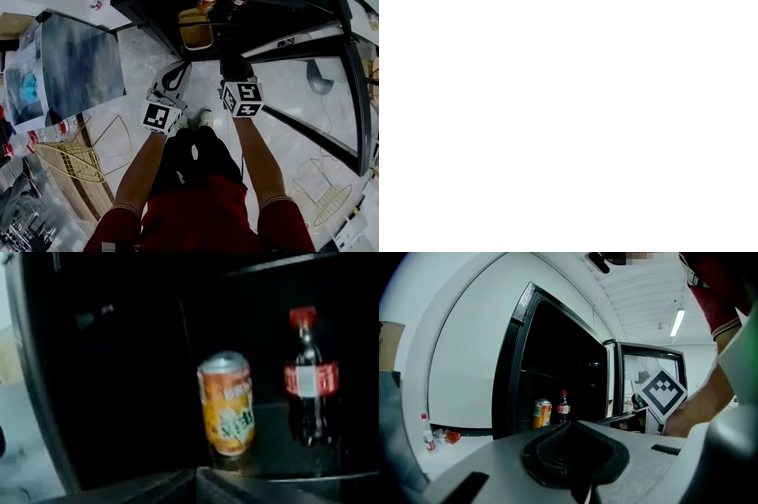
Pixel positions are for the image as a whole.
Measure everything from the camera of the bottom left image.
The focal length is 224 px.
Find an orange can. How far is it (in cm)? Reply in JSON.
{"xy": [224, 403], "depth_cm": 25.5}
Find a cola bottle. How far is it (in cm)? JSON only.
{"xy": [309, 378], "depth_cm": 22.5}
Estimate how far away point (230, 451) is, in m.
0.270
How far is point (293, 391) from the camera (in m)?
0.244
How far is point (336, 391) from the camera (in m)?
0.225
